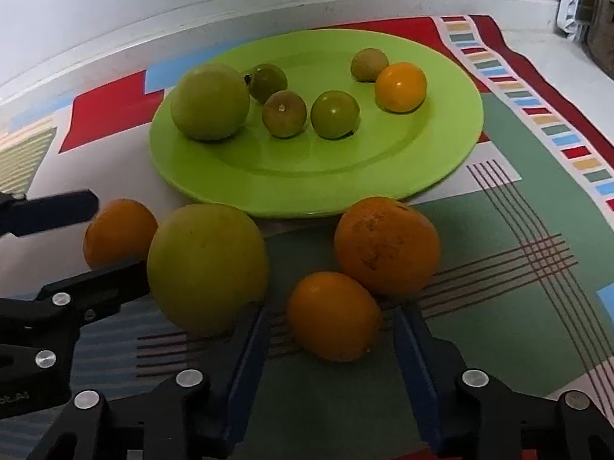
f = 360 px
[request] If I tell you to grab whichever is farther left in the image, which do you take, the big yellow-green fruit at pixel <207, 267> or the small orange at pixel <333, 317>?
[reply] The big yellow-green fruit
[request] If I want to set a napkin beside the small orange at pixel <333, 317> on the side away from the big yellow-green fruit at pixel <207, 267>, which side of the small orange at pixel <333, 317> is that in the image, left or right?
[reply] Right
